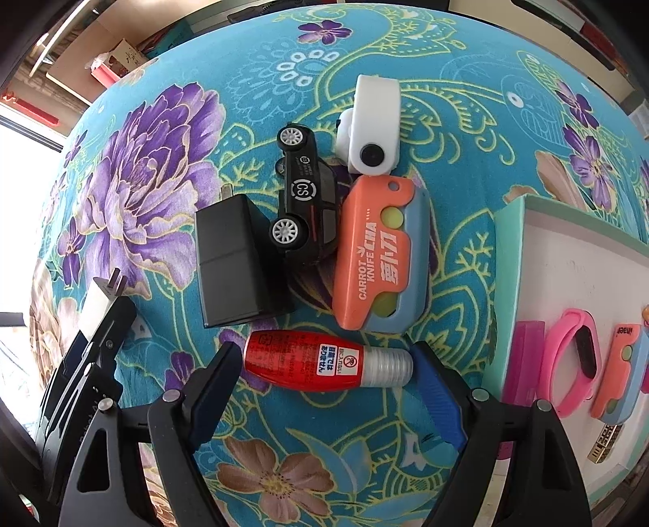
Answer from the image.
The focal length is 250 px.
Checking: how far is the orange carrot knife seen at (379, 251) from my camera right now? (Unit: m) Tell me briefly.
Close to 0.100 metres.
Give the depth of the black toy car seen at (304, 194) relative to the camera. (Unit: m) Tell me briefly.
Close to 0.097 metres.
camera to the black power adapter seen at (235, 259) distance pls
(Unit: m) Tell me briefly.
It's about 0.090 metres away.
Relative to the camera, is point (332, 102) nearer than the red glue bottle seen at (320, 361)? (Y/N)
N
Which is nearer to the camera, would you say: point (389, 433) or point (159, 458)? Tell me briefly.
Point (159, 458) is in front.
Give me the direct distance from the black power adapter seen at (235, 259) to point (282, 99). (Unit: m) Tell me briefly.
That's roughly 0.115 metres.
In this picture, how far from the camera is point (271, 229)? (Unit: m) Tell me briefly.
0.094 metres, roughly.
